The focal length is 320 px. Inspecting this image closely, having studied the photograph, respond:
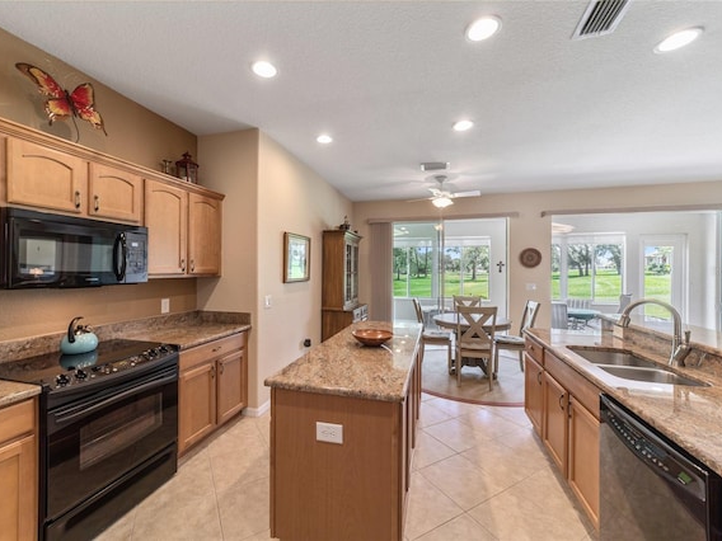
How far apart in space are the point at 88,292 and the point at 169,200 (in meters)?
0.89

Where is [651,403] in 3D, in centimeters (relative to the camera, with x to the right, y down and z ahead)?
(121, 56, 140)

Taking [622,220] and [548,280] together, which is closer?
[548,280]

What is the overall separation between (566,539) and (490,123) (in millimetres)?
3003

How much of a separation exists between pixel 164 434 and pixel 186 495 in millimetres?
399

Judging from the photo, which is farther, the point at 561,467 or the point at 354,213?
the point at 354,213

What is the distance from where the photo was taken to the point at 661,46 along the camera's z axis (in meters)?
1.91

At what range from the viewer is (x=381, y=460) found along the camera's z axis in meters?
1.44

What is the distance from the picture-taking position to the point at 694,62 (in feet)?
6.87

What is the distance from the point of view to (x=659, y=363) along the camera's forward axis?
198 cm

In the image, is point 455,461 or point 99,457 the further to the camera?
point 455,461

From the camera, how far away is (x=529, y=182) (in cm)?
491

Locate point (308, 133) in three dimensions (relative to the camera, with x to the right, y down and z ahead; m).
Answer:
(-0.53, -1.34, 3.13)

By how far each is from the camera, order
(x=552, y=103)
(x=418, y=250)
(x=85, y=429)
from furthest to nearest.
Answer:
1. (x=418, y=250)
2. (x=552, y=103)
3. (x=85, y=429)

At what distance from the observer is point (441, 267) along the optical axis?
19.7 feet

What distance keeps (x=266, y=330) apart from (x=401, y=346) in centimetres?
155

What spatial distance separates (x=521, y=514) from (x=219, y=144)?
3.78m

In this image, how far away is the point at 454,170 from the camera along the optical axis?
432cm

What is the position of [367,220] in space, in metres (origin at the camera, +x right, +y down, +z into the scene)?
(0.12, -0.95, 6.10)

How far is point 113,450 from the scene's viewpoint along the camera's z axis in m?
1.75

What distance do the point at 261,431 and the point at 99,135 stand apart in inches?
105

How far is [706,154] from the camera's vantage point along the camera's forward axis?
375 cm

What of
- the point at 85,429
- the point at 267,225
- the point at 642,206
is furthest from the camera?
the point at 642,206
